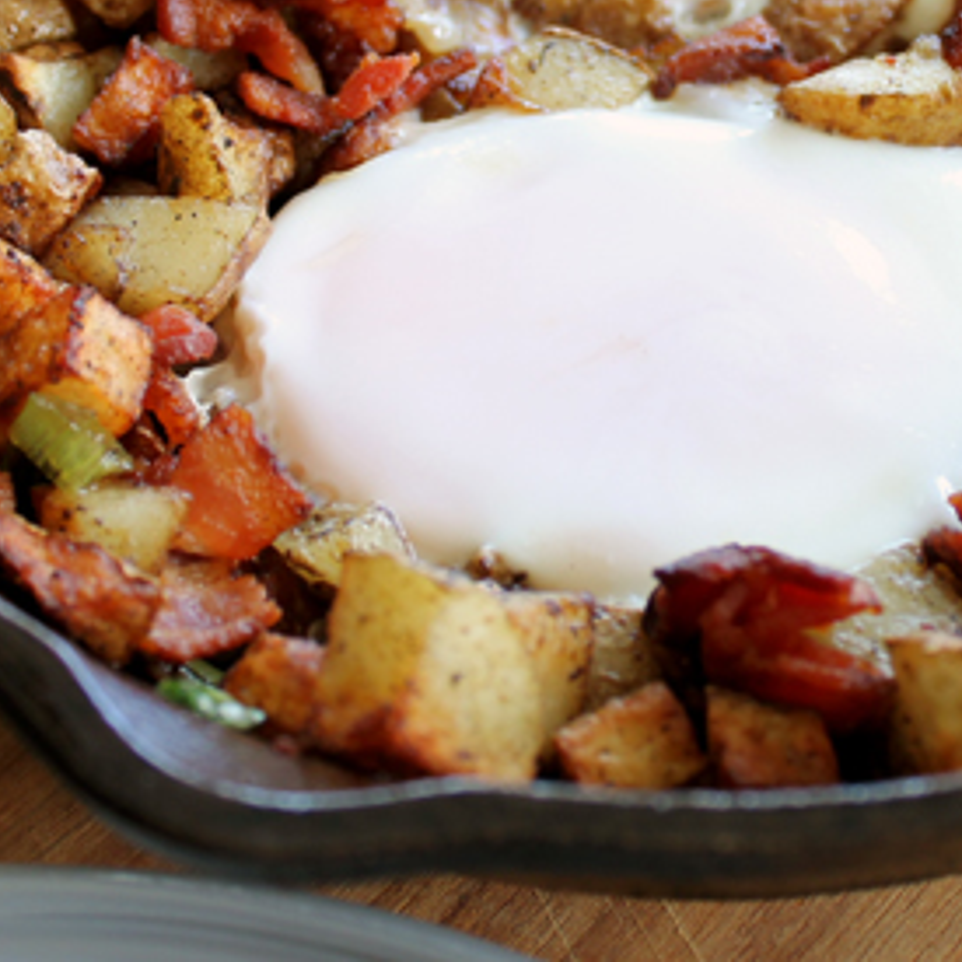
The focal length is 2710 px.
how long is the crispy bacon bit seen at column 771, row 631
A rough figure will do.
26 mm
